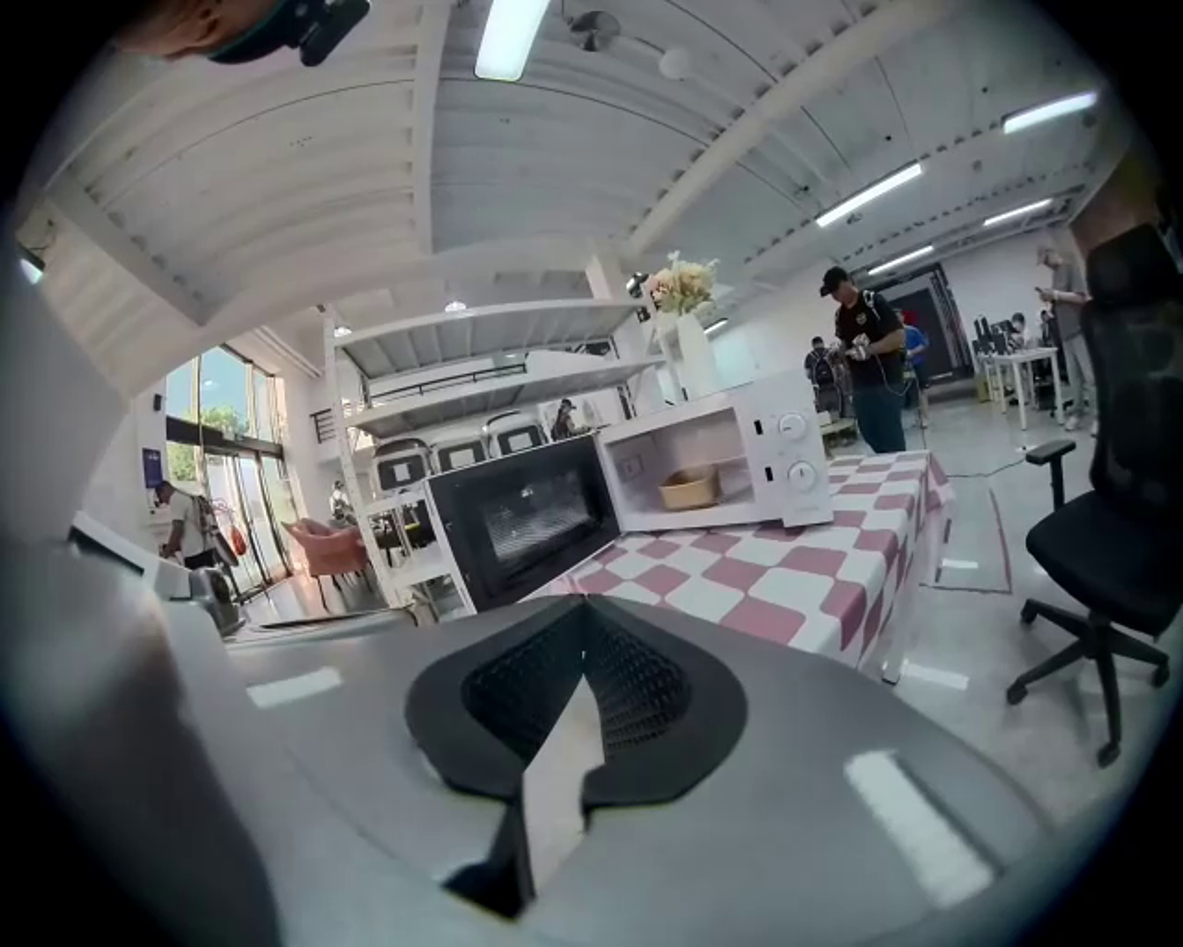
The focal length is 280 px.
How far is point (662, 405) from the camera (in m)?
2.25
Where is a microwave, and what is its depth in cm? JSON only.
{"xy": [524, 518], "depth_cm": 47.4}
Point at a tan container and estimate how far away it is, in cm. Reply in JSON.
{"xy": [692, 489], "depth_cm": 51.2}
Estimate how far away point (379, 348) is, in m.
1.27
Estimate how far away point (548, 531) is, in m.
0.50
